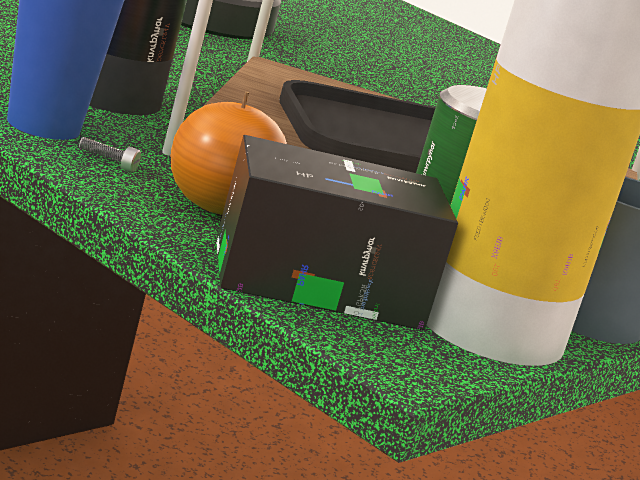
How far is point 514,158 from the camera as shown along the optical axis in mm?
885

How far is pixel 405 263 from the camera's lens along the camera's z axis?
35.95 inches

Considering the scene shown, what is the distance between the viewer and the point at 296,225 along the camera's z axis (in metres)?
0.899

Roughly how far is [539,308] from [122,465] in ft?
5.882

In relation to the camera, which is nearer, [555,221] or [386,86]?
[555,221]

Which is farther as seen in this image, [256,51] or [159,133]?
[256,51]

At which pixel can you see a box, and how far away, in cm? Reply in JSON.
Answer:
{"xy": [334, 233], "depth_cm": 90.3}

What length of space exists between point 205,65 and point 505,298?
50.5 centimetres

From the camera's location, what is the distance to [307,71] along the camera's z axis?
1357 millimetres

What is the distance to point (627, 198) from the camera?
102.3cm

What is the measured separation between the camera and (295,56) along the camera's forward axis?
4.736ft

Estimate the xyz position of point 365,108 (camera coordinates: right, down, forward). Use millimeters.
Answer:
(36, -103, 1284)

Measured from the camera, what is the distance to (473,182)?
90.7 centimetres

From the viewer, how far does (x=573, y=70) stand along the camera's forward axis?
86.1 centimetres

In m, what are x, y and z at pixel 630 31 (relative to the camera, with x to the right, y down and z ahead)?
(0.162, -0.108, 0.854)

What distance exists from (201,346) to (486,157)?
2.251 m

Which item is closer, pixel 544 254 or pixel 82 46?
pixel 544 254

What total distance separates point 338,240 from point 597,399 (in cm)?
19.3
